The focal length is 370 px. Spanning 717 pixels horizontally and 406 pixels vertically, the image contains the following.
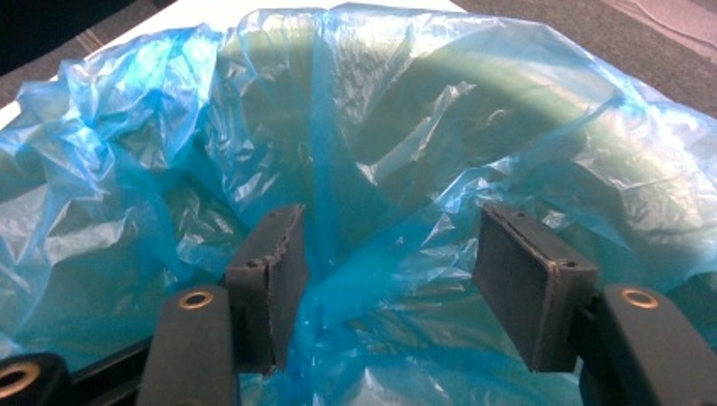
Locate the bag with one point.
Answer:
[127, 170]

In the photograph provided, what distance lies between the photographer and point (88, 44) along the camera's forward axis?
112.7 cm

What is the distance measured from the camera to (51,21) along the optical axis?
1067 mm

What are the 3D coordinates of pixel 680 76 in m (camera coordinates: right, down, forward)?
(1.009, -0.394, 1.142)

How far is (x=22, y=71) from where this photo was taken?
1.10 metres

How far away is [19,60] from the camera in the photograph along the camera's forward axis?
3.573ft

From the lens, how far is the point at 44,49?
1112 mm

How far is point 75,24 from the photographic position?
111.1 centimetres

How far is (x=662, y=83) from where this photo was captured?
113.5 centimetres

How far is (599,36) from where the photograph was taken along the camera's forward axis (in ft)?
3.98
